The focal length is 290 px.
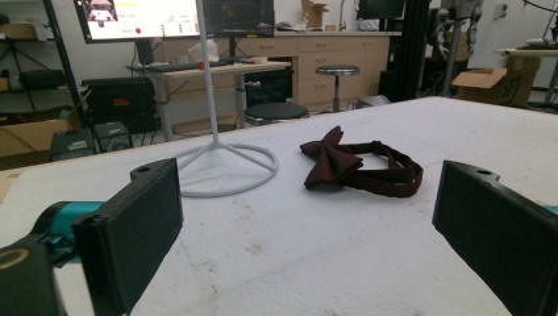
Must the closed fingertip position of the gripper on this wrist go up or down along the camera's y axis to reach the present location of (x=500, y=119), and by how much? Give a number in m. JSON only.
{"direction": "up", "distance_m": 0.076}

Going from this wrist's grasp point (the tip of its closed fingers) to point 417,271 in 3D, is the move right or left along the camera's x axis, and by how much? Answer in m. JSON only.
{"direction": "right", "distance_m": 0.077}

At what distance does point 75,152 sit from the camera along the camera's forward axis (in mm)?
1233

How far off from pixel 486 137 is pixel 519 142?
38 mm

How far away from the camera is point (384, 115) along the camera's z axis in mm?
534

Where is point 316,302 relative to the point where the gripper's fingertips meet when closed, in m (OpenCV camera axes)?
(0.011, 0.073, 0.046)

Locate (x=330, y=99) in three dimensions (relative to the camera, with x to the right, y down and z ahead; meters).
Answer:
(0.585, -0.664, 3.234)

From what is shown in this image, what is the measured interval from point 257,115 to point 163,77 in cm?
48.6

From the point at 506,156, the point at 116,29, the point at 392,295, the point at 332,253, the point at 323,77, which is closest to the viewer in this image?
the point at 392,295

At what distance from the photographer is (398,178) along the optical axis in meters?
0.257

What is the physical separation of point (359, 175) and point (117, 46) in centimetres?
302.9

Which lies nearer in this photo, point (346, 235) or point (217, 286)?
point (217, 286)

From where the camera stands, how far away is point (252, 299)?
0.531 ft

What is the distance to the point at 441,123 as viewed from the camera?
1.587 ft

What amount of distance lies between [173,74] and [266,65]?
0.555 m

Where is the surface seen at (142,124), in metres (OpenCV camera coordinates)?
(-1.258, -0.310, 2.624)

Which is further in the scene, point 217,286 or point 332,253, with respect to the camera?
point 332,253

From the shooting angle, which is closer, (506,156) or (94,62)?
(506,156)

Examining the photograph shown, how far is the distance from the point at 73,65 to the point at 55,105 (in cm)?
40.6

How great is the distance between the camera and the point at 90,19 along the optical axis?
52.34 inches

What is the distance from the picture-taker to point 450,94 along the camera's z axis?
344.5 centimetres

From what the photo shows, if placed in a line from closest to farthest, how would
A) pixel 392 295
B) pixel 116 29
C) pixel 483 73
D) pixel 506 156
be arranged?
1. pixel 392 295
2. pixel 506 156
3. pixel 116 29
4. pixel 483 73

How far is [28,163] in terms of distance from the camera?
1.937 m

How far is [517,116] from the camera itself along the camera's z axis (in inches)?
20.06

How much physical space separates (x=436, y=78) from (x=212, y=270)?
395.6 centimetres

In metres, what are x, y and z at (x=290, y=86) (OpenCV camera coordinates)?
(0.118, -0.781, 3.108)

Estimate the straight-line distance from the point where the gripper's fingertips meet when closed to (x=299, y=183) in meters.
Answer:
0.179
